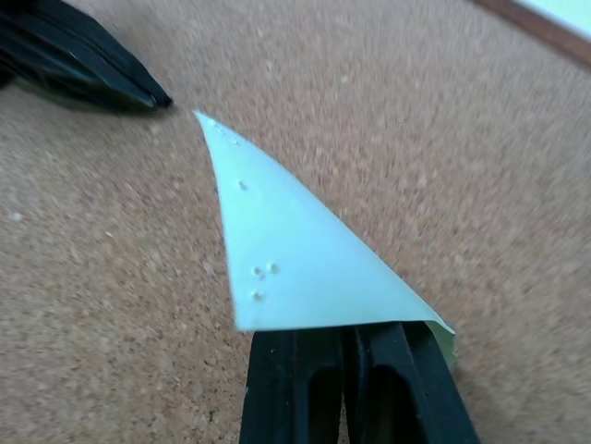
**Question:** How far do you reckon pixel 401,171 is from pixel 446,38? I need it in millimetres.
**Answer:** ~90 millimetres

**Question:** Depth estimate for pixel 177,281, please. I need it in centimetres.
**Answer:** ~11.6 centimetres

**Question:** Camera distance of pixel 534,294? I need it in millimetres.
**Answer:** ~112 millimetres

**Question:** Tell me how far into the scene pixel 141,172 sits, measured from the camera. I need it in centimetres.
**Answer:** ~13.8 centimetres

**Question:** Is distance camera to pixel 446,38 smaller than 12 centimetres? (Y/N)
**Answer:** N

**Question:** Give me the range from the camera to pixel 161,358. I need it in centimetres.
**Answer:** ~10.4 centimetres

